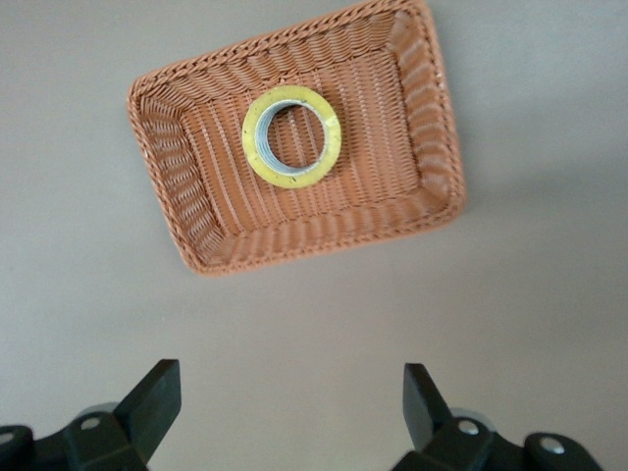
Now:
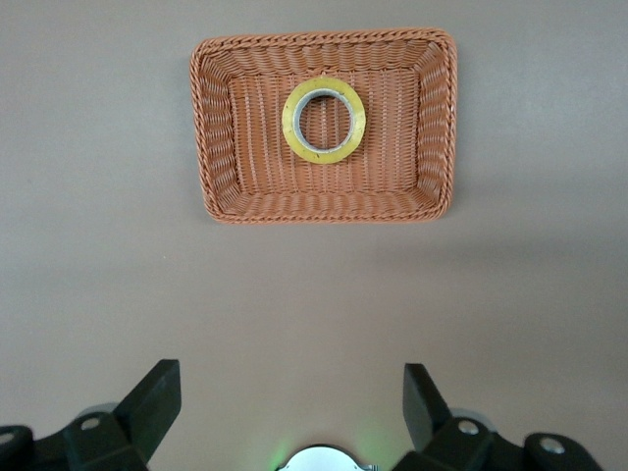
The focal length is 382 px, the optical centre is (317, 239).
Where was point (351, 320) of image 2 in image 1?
[380, 350]
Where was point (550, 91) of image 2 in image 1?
[565, 31]
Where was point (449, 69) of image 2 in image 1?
[428, 38]
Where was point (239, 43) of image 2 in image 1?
[175, 72]
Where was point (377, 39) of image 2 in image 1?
[330, 26]
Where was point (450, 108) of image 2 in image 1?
[439, 86]
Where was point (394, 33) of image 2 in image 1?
[349, 13]
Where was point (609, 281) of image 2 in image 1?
out of view
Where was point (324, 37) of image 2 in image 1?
[267, 40]
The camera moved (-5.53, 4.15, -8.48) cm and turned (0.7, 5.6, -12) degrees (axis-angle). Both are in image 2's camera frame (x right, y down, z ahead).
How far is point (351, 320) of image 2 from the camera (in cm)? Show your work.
In image 1: (380, 350)
Lens distortion: small
Without the rotation = (380, 350) rotated by (-0.7, -5.6, 12) degrees = (318, 361)
Shift in y = 361 − 320 = 41 px
Pixels from centre = 361 − 239 = 122 px
Depth = (focal length × move down − pixels from centre × move ahead) ÷ shift = (382 × 4.15 − 122 × (-8.48)) ÷ 41 = (1585.3 − (-1034.56)) ÷ 41 = 2619.86 ÷ 41 = 63.9 cm
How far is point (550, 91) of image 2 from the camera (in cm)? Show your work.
In image 1: (565, 31)
Lens distortion: small
Without the rotation = (565, 31) rotated by (-0.7, -5.6, 12) degrees = (548, 98)
Shift in y = 98 − 91 = 7 px, too small to triangulate
Depth by eye ≈ 53.4 cm
